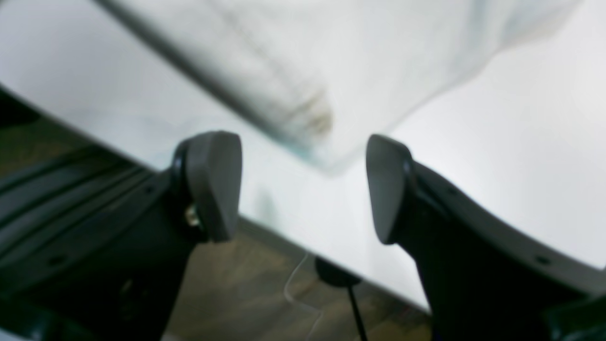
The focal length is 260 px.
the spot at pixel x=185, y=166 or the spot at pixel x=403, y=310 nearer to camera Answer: Measured from the camera, the closer of the spot at pixel x=185, y=166 and the spot at pixel x=403, y=310 is the spot at pixel x=185, y=166.
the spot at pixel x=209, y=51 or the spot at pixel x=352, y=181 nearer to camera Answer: Measured from the camera, the closer of the spot at pixel x=209, y=51 and the spot at pixel x=352, y=181 is the spot at pixel x=209, y=51.
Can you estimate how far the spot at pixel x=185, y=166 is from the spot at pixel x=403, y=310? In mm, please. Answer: The Euclidean distance from the spot at pixel x=403, y=310 to the spot at pixel x=185, y=166 measures 1334 millimeters.
